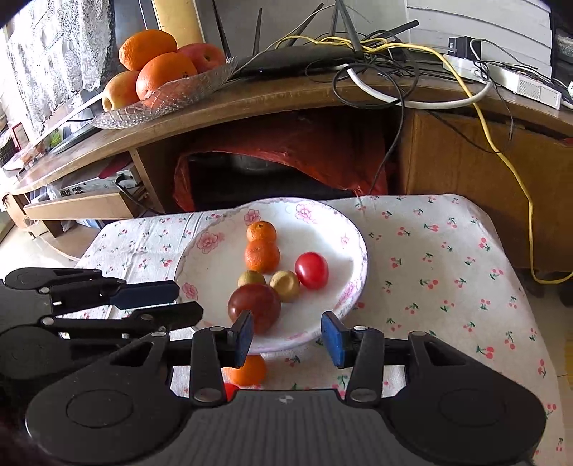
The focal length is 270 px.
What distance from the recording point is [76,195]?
404mm

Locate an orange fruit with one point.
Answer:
(246,371)

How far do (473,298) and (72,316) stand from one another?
448 mm

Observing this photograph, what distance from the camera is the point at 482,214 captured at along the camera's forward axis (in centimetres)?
26.3

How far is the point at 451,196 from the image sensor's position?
0.288 metres

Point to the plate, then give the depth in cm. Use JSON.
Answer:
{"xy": [200, 243], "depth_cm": 27.3}

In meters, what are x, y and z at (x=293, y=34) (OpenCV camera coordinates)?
(0.011, -0.445, 0.409)

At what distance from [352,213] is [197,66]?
0.923 ft

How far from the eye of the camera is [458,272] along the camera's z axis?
0.222 metres

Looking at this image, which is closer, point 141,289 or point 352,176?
point 141,289

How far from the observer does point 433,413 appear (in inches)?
1.76

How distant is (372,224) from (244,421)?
0.267 m

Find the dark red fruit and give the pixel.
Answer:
(254, 304)

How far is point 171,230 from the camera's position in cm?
33.1

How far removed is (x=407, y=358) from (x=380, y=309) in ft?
0.466

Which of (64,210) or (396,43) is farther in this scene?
(64,210)

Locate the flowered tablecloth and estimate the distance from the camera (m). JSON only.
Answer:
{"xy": [430, 272], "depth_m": 0.231}

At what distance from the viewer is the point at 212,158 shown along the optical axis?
15.87 inches

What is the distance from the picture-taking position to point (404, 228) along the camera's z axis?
0.273m

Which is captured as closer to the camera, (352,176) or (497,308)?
(497,308)

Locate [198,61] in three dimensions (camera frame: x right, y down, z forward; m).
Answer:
(-0.121, -0.257, 0.274)
